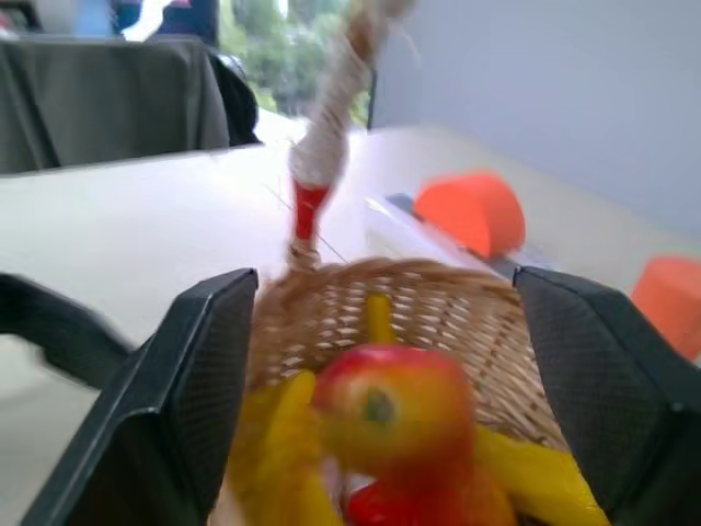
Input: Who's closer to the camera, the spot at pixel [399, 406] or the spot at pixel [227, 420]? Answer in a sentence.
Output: In this photo, of the spot at pixel [399, 406] and the spot at pixel [227, 420], the one closer to the camera is the spot at pixel [227, 420].
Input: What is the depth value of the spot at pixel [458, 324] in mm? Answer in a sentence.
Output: In camera coordinates, the spot at pixel [458, 324] has a depth of 251 mm.
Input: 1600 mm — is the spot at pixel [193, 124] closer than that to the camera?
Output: Yes
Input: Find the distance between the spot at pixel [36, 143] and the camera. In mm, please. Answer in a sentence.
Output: From the viewpoint of this photo, the spot at pixel [36, 143] is 805 mm away.
